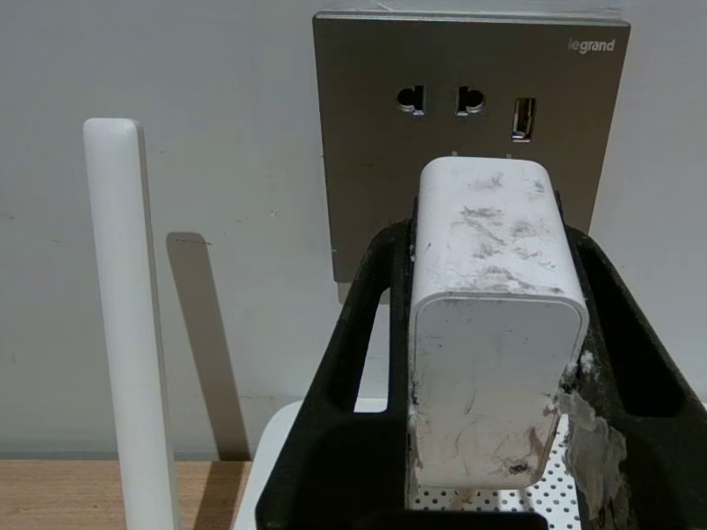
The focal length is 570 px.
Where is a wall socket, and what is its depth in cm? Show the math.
Pixel: (445, 84)
Endpoints: (323, 147), (605, 147)
Apparent span = 605 - 323 = 282 px
Physical span ≈ 8.2 cm
Depth = focal length * physical span / apparent span = 570 * 8.2 / 282 = 16.6 cm
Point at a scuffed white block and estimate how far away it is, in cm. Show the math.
Pixel: (499, 310)
Endpoints: (411, 320), (586, 327)
Apparent span = sqrt((586 - 411)^2 + (327 - 320)^2) = 175 px
Physical span ≈ 2.7 cm
Depth = focal length * physical span / apparent span = 570 * 2.7 / 175 = 8.8 cm
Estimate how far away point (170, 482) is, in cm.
16.2
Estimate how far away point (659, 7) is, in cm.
15.3
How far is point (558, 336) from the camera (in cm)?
8.8
